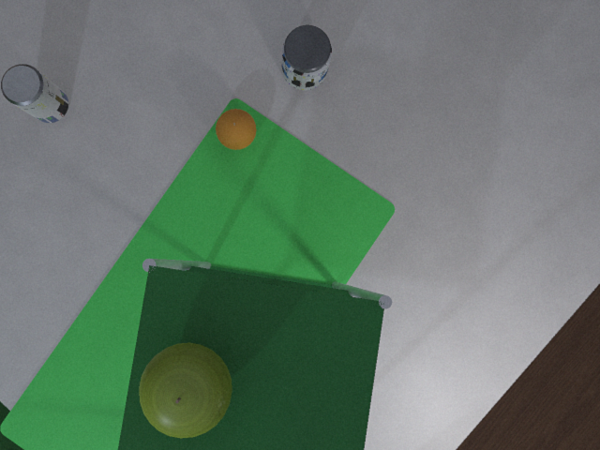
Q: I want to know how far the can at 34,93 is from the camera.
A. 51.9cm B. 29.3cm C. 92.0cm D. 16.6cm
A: C
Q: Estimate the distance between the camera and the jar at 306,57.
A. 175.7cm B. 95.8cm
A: B
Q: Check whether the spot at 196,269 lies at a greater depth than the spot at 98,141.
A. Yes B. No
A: B
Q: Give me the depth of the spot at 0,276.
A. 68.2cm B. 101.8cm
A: B
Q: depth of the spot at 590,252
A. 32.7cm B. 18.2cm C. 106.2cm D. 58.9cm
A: C
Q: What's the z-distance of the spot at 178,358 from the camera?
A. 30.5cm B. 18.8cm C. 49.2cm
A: C
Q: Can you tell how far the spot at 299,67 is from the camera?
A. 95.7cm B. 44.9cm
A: A
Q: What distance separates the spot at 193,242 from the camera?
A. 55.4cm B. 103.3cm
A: B
